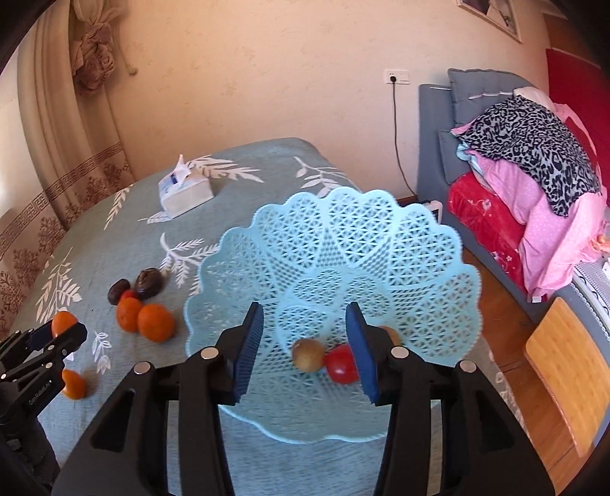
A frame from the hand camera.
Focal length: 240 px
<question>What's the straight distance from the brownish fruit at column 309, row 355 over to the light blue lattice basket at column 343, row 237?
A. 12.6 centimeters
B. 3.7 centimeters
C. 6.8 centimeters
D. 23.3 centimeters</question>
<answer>A</answer>
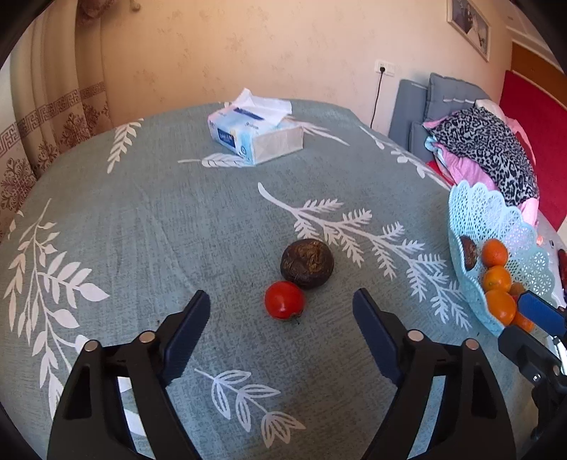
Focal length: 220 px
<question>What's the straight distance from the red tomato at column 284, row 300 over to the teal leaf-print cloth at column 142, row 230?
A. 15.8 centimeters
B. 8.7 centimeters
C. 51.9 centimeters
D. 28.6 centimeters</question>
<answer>A</answer>
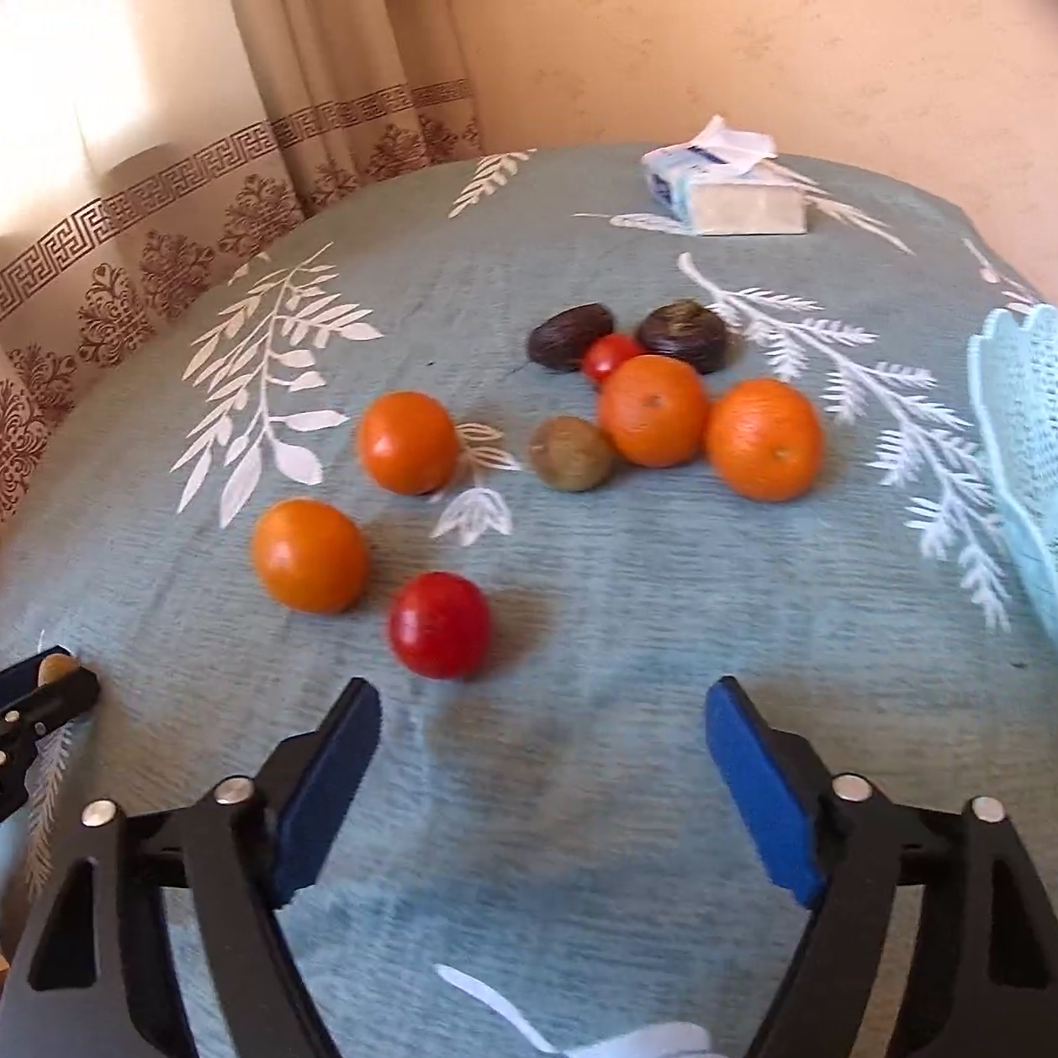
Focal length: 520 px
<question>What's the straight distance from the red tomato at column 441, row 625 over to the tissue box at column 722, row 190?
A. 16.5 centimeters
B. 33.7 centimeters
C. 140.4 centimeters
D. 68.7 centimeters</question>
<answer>B</answer>
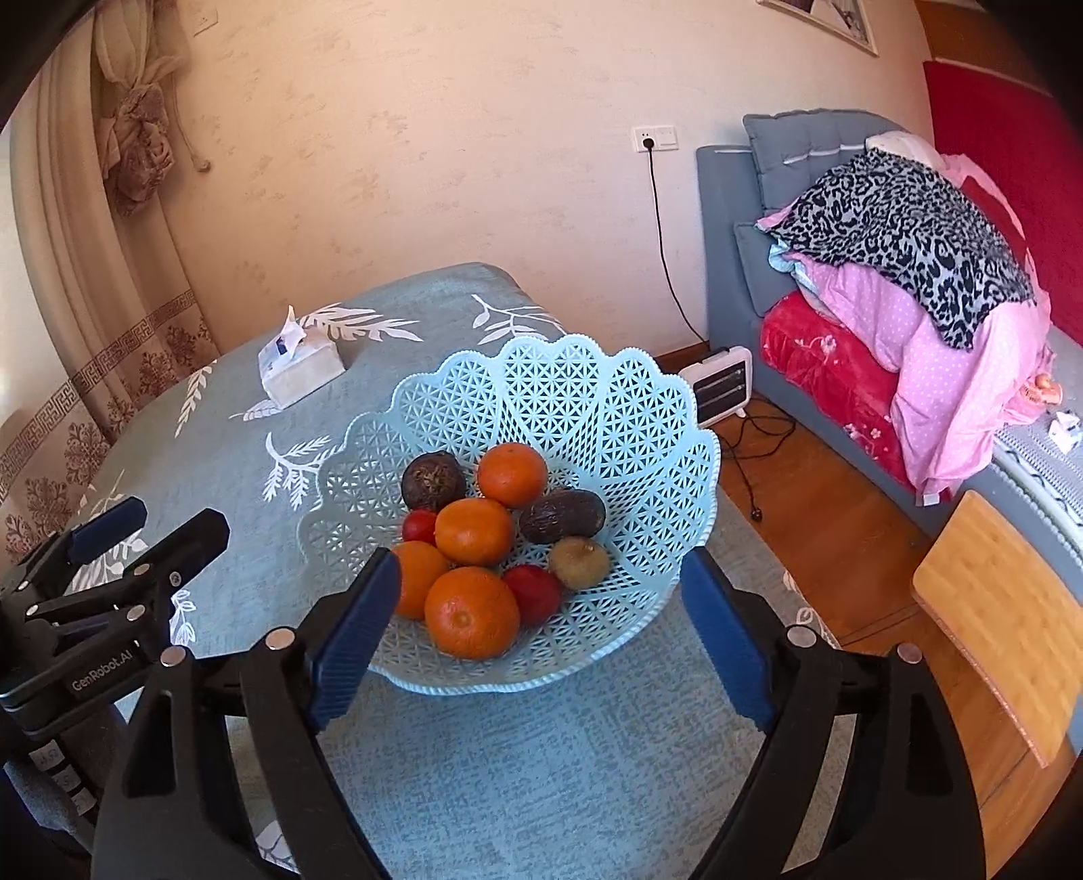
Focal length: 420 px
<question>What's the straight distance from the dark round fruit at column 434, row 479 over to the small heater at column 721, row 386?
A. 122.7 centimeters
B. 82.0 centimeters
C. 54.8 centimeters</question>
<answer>A</answer>
